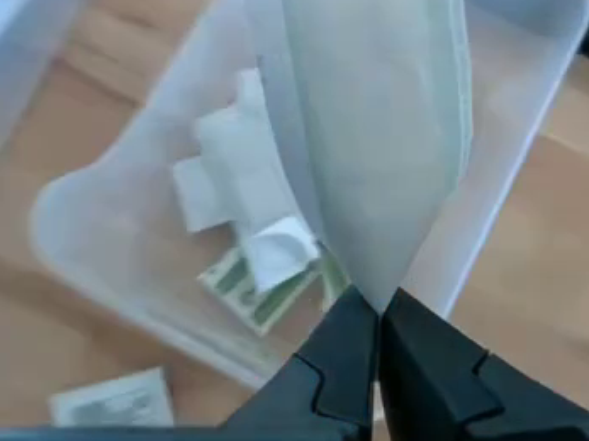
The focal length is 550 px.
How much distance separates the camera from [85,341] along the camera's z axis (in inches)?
10.17

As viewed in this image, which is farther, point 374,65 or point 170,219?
point 170,219

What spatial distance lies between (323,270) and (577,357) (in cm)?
13.1

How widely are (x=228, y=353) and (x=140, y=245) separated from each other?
0.216ft

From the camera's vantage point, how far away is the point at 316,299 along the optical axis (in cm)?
25.6

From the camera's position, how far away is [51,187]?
27.1 centimetres

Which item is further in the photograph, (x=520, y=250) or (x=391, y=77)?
(x=520, y=250)

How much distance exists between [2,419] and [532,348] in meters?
0.245

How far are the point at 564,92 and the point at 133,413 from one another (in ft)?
0.871

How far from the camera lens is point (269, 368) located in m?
0.256

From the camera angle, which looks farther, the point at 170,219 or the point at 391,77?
the point at 170,219

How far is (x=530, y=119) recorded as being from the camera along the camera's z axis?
0.277 meters

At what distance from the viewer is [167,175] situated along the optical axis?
27.2cm

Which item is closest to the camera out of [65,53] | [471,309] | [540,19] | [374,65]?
[374,65]

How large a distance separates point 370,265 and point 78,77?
23.5cm

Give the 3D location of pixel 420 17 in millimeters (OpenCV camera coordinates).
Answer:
(20, -33, 88)

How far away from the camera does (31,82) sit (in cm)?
27.7

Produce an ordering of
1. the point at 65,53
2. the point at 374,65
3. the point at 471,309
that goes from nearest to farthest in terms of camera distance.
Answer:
the point at 374,65 → the point at 471,309 → the point at 65,53

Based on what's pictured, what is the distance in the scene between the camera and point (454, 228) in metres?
0.267

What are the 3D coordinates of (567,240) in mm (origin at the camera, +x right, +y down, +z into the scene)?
(137, 10, 267)

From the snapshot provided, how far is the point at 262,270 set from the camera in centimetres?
24.7

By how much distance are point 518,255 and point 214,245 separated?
0.148 meters

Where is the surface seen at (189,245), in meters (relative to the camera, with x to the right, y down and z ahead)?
(-0.049, 0.012, 0.265)
